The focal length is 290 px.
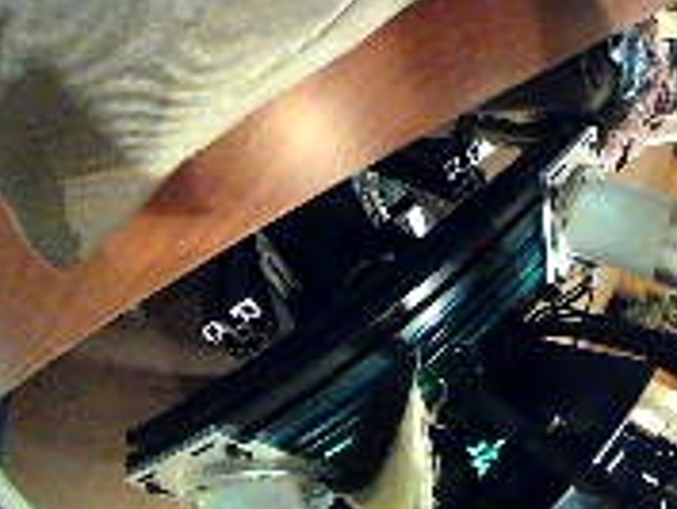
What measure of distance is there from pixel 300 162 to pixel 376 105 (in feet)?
0.11

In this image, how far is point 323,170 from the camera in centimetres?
9.5

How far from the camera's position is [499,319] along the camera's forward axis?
0.29m

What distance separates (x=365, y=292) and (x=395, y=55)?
17.8 centimetres

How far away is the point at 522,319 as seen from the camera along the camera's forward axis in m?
0.32

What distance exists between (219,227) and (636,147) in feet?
2.90

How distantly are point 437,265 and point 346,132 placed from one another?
15.6cm

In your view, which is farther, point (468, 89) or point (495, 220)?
point (495, 220)

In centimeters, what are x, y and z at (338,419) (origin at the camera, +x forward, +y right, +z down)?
(24.6, -0.5, 14.5)

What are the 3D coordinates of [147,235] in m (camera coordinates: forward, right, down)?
(0.085, -0.060, -0.003)

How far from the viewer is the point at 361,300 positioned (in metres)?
0.23

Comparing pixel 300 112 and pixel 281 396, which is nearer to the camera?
pixel 300 112

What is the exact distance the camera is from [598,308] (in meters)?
2.85

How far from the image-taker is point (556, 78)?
436 mm

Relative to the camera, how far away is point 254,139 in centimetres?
8.3

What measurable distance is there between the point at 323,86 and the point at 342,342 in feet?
0.57

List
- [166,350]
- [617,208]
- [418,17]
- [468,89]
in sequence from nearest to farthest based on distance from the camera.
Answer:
[418,17] → [468,89] → [617,208] → [166,350]

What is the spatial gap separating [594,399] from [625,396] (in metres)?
0.03

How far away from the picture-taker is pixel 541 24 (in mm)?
96

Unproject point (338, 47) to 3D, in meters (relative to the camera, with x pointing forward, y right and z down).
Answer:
(0.078, -0.003, -0.065)

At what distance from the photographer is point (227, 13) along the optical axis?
0.206 ft

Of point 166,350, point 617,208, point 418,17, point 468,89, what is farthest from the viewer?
point 166,350
